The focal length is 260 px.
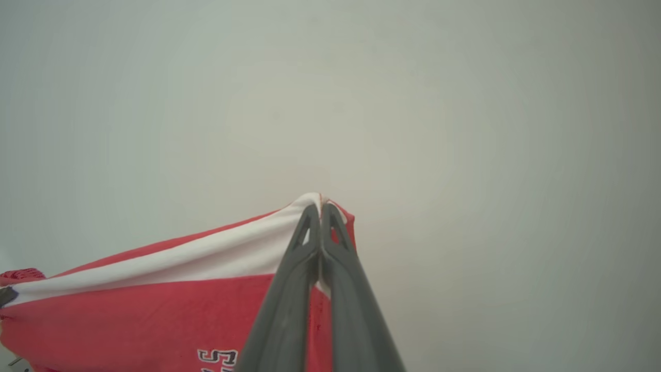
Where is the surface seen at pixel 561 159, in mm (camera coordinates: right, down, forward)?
(300, -60, 321)

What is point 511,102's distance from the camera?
0.325 meters

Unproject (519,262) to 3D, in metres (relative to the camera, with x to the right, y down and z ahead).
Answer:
(0.273, 0.083, 0.361)

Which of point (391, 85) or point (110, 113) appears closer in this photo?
point (391, 85)

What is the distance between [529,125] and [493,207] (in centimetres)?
11.6

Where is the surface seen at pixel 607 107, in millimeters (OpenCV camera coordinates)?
(337, -120, 292)

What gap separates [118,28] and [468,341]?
80.7 centimetres

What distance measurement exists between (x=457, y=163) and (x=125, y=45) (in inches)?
22.86

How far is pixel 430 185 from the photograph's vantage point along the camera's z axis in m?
0.379

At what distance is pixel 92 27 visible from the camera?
16.66 inches

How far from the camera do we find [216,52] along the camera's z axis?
15.71 inches

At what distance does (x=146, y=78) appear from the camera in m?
0.424

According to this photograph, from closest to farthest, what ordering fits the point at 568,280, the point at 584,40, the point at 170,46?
the point at 584,40, the point at 568,280, the point at 170,46

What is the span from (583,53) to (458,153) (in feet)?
0.583

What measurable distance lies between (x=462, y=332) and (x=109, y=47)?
0.778 meters

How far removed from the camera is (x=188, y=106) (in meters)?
0.423

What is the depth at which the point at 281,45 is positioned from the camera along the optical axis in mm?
384

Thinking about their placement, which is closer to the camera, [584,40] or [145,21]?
[584,40]

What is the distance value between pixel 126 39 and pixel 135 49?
2.5 centimetres

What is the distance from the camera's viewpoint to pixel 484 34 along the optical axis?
31.5cm

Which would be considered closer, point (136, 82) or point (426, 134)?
point (426, 134)

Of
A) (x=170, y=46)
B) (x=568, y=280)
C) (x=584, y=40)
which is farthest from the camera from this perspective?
(x=170, y=46)

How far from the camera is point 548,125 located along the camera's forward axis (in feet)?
1.041
